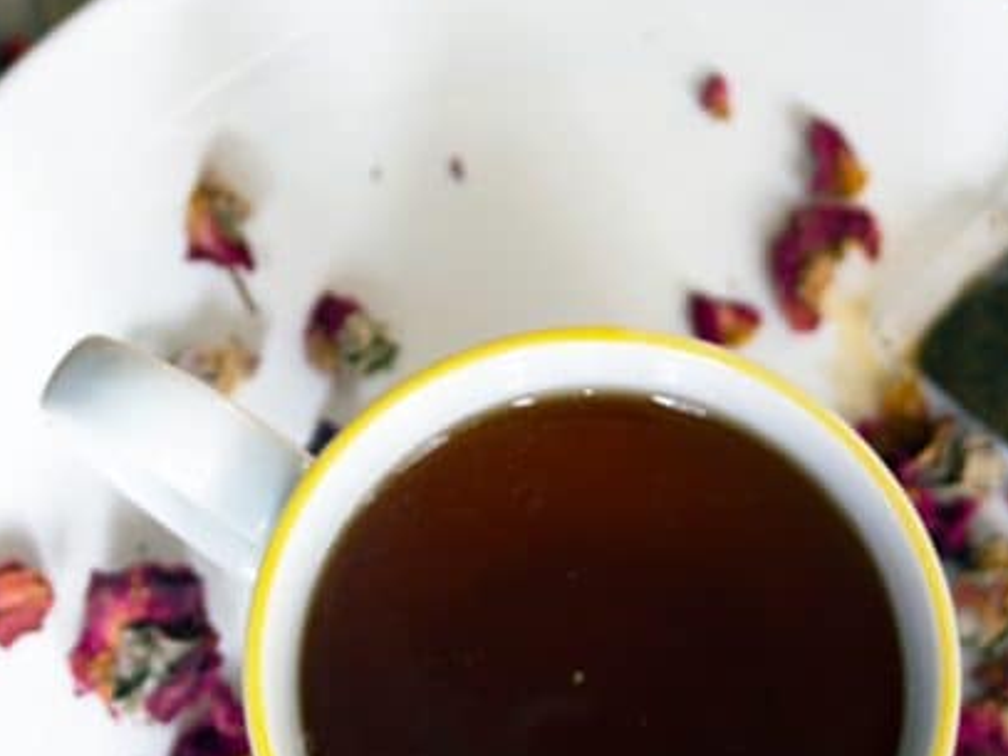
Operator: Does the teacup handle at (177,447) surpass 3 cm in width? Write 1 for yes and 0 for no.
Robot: 0
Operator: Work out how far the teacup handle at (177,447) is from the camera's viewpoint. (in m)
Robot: 0.458 m
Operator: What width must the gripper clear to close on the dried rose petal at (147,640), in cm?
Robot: 2.1 cm
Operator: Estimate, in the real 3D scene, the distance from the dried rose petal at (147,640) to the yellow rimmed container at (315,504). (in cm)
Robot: 6.9 cm
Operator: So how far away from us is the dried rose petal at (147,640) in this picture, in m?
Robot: 0.524 m
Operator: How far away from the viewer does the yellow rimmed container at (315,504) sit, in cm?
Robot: 46.3 cm
